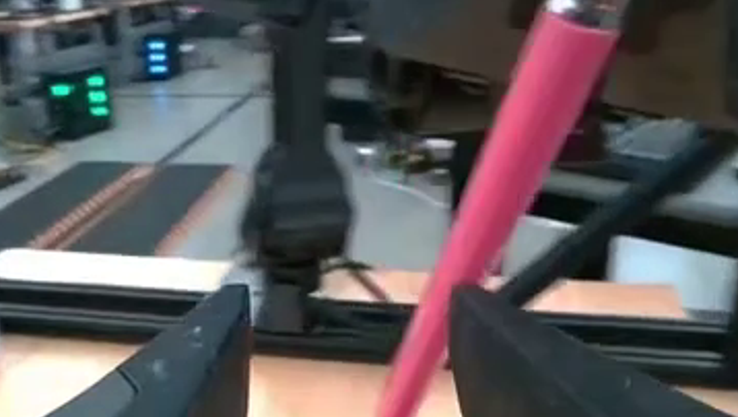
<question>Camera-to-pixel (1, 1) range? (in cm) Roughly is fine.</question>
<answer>approx. 429 cm</answer>
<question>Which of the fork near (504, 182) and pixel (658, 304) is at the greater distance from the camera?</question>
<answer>pixel (658, 304)</answer>
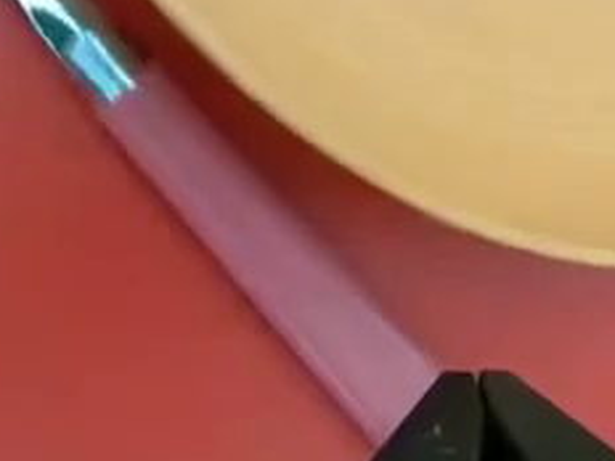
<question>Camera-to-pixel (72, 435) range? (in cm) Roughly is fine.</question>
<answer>approx. 15 cm</answer>
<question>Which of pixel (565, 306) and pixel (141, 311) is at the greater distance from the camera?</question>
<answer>pixel (565, 306)</answer>
